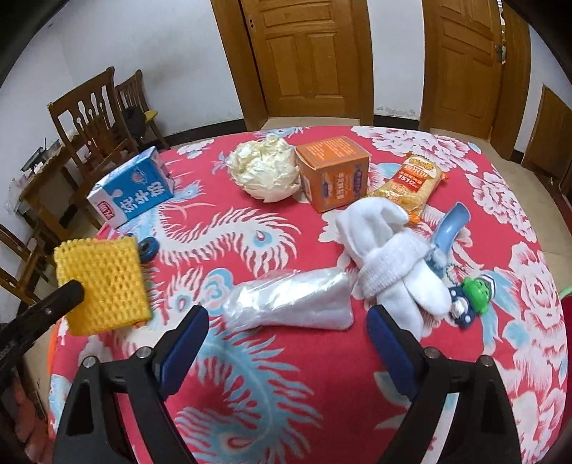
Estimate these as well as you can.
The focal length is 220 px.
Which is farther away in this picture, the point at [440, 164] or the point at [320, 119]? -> point at [320, 119]
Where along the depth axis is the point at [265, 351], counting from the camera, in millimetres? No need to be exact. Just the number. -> 122
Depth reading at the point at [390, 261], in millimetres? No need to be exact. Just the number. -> 100
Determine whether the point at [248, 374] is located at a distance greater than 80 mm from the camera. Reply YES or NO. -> YES
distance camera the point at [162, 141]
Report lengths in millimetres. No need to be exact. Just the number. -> 1657
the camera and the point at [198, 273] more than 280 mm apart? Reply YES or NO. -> NO
